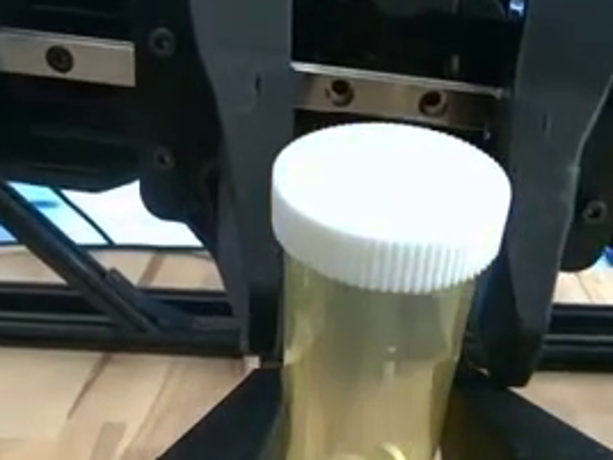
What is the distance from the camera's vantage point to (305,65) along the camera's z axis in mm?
159

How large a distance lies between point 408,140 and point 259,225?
0.036 m

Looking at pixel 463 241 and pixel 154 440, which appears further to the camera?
pixel 154 440

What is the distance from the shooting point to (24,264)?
0.692m

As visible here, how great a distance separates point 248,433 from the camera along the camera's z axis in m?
0.080

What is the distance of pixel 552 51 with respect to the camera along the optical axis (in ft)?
0.471

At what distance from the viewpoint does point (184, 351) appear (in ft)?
1.865

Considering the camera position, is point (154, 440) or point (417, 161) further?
point (154, 440)

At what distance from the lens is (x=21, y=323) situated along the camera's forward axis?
58.3 centimetres

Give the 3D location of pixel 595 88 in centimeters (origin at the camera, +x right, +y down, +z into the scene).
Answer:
(5.4, -2.7, 14.1)

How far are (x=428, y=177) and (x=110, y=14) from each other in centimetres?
11.3

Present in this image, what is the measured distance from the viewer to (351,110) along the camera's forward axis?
159 mm

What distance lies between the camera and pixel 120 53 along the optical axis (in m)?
0.177

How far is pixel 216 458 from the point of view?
7.4 centimetres

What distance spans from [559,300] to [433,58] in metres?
0.545

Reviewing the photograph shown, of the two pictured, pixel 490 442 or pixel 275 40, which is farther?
pixel 275 40

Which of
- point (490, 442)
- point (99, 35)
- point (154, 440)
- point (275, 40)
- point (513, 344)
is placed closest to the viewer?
point (490, 442)

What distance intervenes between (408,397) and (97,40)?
0.404 ft

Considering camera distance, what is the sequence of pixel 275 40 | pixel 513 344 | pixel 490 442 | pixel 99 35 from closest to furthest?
pixel 490 442
pixel 513 344
pixel 275 40
pixel 99 35

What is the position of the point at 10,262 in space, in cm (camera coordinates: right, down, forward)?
(-28.0, 3.1, 69.6)

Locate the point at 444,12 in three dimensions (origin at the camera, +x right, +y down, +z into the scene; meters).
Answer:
(0.029, -0.045, 0.156)

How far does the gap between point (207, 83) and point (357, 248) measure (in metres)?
0.069
